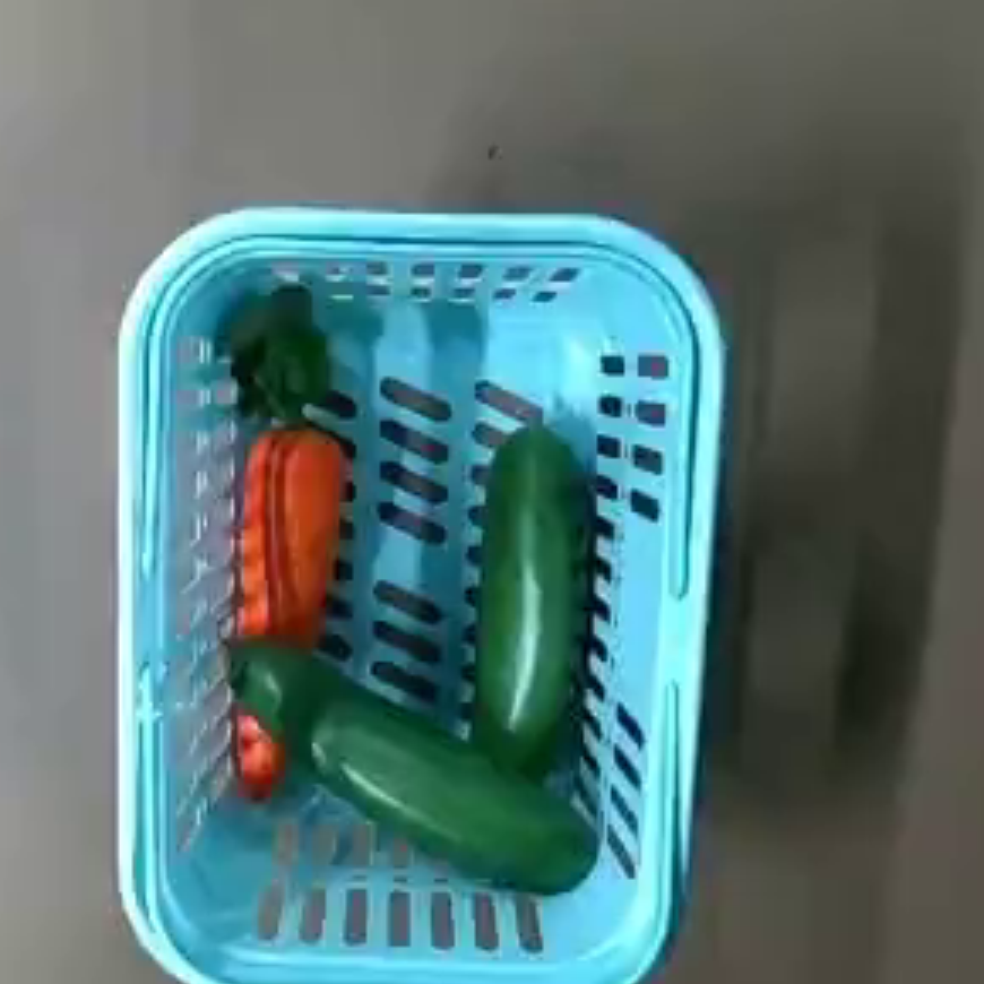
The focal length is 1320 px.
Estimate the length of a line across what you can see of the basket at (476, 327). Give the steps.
True span ~ 19.7 cm
Opposite edges: (119, 604), (706, 621)
Span in the image = sqrt((706 - 119)**2 + (621 - 604)**2) = 587 px
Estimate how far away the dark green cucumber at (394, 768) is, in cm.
53.5
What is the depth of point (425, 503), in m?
0.588
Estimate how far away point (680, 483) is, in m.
0.439
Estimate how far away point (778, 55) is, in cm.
54.9
